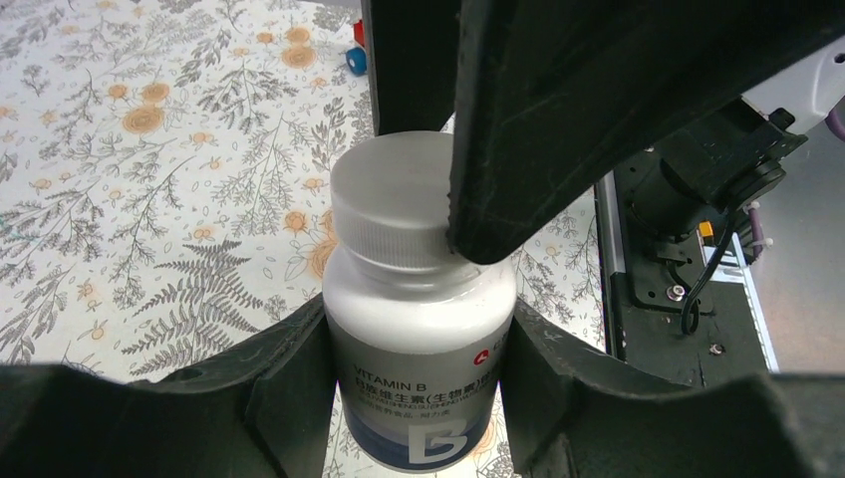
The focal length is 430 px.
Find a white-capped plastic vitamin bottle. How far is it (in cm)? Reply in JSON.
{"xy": [418, 303], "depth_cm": 9.3}
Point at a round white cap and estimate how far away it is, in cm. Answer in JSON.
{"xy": [389, 184], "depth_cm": 9.0}
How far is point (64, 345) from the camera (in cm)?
32.1
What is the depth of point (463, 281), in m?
0.09
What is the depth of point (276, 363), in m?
0.08
